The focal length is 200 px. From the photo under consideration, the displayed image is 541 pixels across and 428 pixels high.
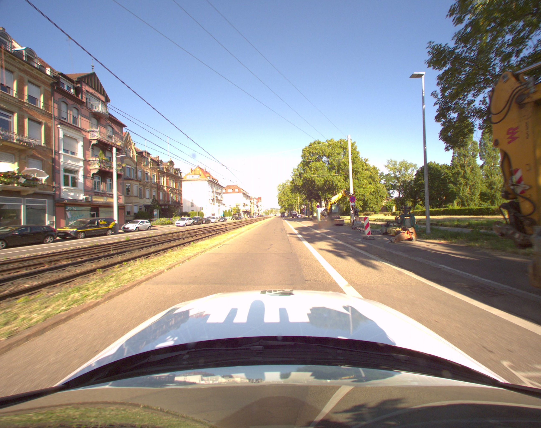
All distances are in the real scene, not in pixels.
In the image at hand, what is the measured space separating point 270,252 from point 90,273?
219 inches

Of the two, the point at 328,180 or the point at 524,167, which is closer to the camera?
the point at 524,167

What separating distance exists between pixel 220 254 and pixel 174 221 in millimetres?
40285

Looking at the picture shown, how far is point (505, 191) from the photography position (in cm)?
489

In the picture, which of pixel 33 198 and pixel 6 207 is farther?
pixel 33 198

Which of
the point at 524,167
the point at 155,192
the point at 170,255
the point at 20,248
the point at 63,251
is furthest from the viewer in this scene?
the point at 155,192

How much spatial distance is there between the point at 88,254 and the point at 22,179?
16.7 meters

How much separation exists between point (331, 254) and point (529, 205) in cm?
503

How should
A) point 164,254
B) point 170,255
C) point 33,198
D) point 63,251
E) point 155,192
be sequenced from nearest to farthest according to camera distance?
1. point 170,255
2. point 164,254
3. point 63,251
4. point 33,198
5. point 155,192

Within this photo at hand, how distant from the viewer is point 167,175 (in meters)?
51.3

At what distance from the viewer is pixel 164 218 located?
132 ft

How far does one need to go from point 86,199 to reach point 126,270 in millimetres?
24995

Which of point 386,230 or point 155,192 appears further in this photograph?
point 155,192

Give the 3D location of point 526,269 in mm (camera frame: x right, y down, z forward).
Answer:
(4191, 922, 3368)

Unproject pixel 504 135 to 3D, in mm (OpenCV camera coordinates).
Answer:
(5525, -1839, 4866)

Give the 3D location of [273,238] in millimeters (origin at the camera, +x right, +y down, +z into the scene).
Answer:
(-51, 1644, 13207)

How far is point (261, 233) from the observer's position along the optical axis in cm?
1643

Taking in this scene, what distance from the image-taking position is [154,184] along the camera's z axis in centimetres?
4658

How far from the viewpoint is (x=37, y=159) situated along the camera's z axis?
18959 mm

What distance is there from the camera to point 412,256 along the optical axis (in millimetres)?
7035

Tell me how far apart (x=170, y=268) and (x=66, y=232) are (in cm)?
1877

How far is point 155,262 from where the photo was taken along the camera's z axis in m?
6.39

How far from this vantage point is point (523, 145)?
4.49 meters
